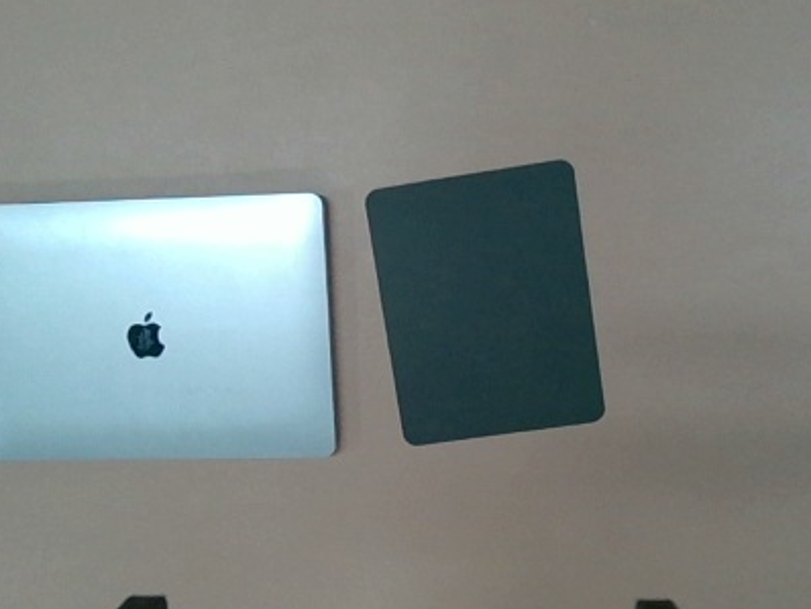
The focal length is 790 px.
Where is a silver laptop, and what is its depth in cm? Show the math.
Location: (151, 328)
Opposite edges: (139, 199), (149, 456)
Apparent size = √((149 - 139)² + (456 - 199)²) = 257 px
Actual size ≈ 20.9 cm
Distance from the camera = focal length · actual size / apparent size = 790 · 20.9 / 257 = 64.2 cm
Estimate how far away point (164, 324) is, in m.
0.635
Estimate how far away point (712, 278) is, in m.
0.617
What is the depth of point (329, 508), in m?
0.660
